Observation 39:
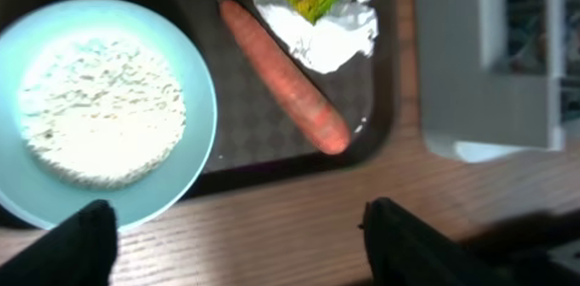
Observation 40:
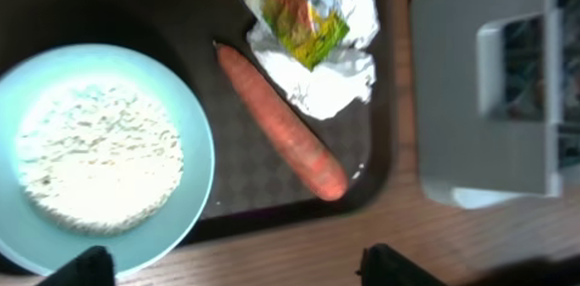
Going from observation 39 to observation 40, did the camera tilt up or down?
Up.
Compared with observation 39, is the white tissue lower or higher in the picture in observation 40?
Lower.
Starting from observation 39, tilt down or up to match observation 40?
Up.
